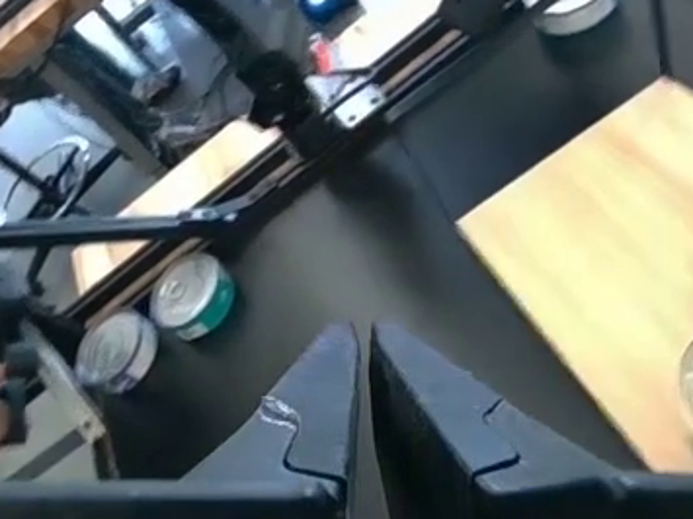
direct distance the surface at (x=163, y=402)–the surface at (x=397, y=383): 59 centimetres
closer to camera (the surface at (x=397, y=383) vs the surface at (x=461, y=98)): the surface at (x=397, y=383)
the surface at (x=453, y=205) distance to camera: 58 centimetres
